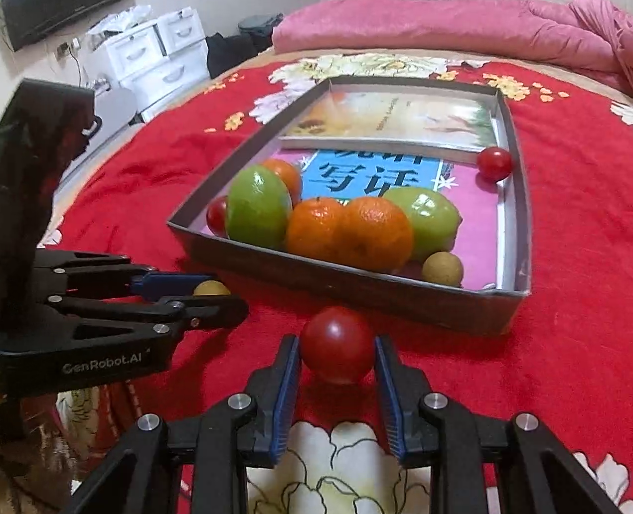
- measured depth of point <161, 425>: 6.4 centimetres
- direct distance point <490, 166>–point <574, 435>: 18.6 centimetres
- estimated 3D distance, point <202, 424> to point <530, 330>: 14.9 centimetres
